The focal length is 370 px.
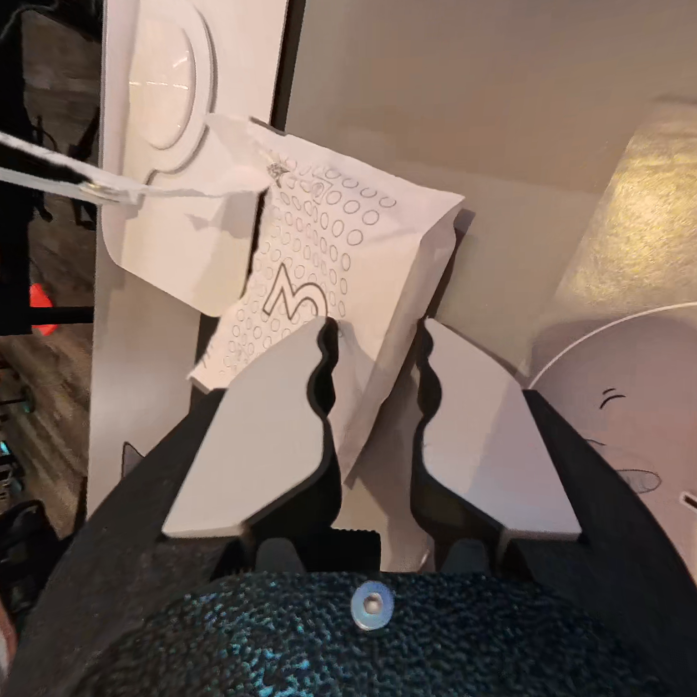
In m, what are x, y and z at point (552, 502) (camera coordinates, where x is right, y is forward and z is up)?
(0.037, 0.063, -0.028)

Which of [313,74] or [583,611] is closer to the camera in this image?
[583,611]

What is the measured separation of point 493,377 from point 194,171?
0.671ft

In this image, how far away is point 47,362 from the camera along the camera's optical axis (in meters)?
3.006

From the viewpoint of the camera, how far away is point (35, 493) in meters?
3.643

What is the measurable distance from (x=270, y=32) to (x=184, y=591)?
0.212 m

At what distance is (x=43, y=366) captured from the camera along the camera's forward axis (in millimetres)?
3056

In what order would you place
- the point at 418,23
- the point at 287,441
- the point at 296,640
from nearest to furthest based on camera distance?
the point at 296,640 < the point at 287,441 < the point at 418,23

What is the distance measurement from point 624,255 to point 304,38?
0.160 metres

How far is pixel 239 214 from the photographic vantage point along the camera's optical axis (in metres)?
0.198

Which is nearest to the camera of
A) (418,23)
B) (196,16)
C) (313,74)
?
(418,23)

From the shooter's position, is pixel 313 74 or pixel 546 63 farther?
pixel 313 74

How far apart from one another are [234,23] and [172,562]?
22.8 centimetres

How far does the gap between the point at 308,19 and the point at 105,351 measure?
28.4cm

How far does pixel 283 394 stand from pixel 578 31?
135 millimetres

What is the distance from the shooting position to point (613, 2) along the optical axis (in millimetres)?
99

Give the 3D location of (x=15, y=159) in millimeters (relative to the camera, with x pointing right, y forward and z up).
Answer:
(-136, 166, 78)

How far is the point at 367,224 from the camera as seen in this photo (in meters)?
0.122

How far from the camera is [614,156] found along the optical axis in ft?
0.333

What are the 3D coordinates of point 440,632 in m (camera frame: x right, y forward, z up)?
(0.012, 0.045, -0.036)

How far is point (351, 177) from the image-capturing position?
13.3 cm

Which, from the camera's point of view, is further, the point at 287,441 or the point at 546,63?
the point at 546,63

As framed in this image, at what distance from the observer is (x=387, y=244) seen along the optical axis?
0.381ft
